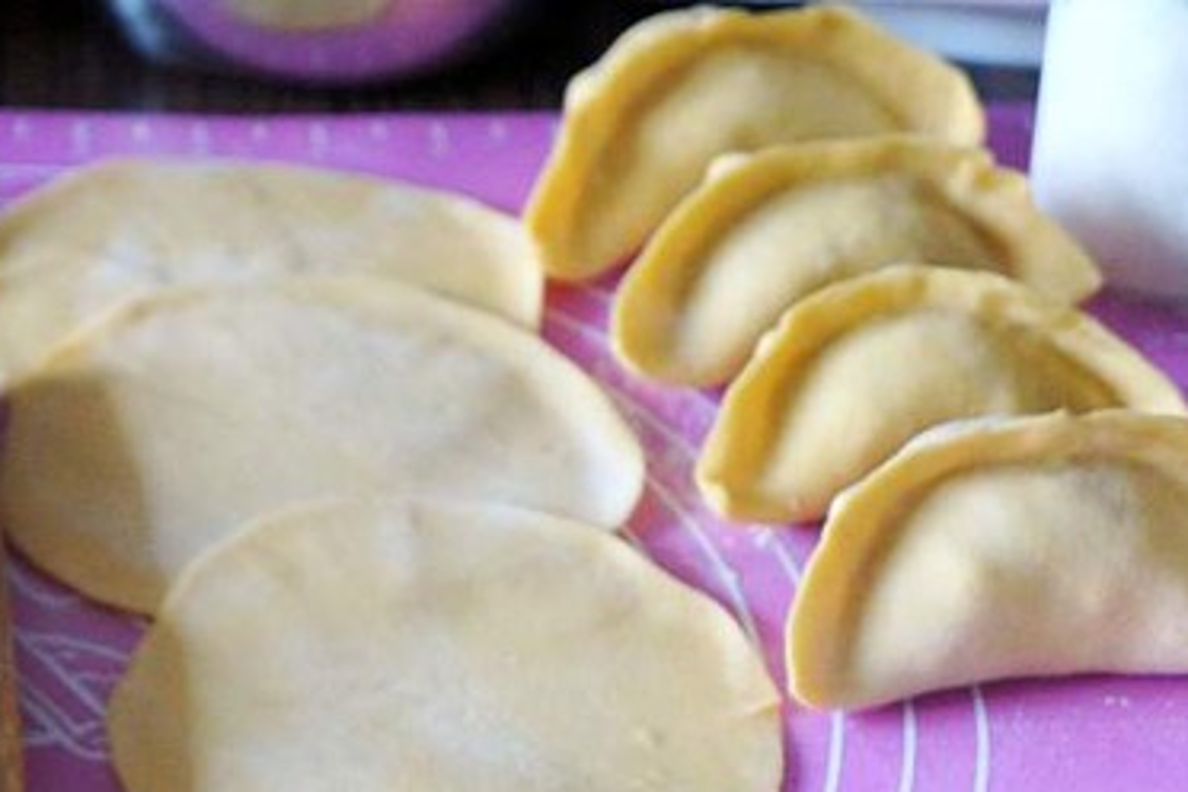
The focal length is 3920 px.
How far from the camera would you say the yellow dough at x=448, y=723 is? Somewhere near 72.7 cm.
